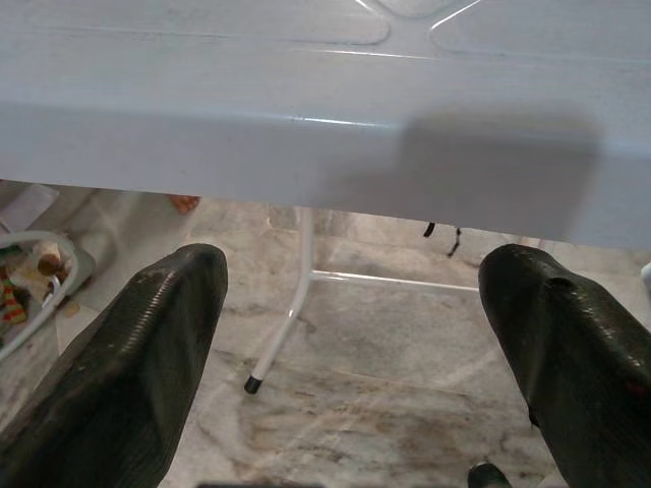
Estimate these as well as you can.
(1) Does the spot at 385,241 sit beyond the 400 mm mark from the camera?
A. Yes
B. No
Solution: A
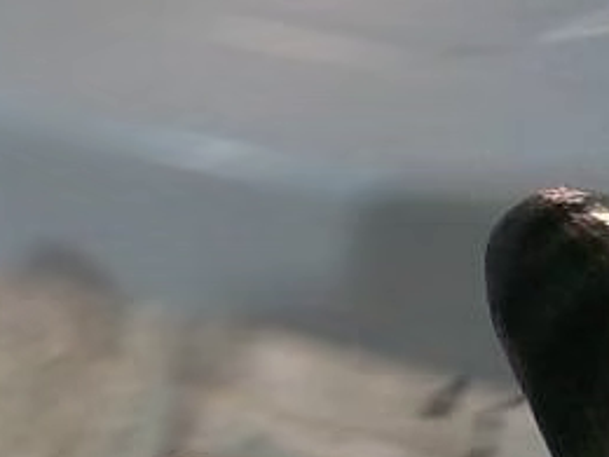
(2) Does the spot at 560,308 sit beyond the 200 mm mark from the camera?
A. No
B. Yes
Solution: A
